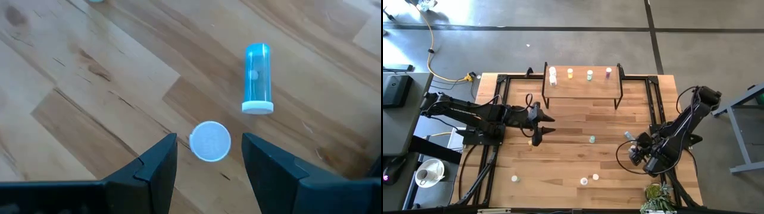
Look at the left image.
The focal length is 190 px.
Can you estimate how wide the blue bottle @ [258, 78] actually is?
2.2 centimeters
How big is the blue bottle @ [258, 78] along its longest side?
6.6 centimeters
